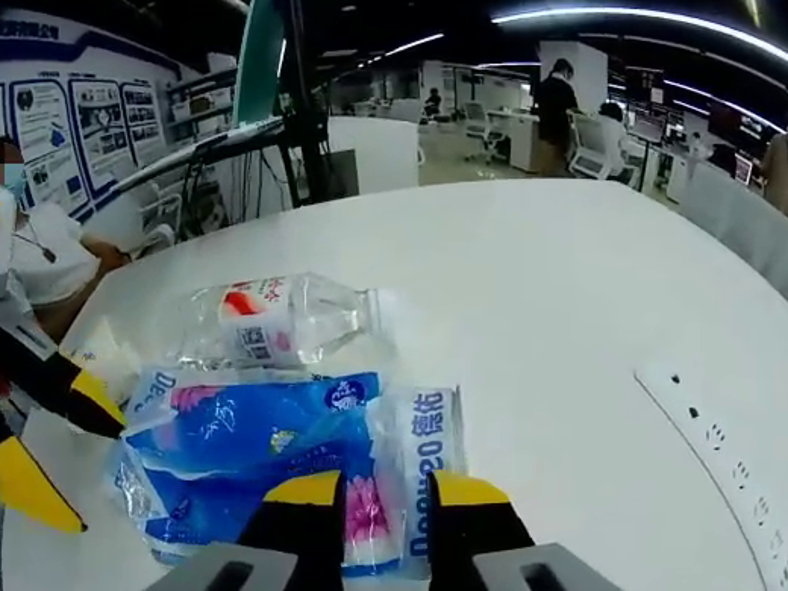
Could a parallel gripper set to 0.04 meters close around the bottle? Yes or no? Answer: no
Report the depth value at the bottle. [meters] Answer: 0.187
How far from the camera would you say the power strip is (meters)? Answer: 0.176
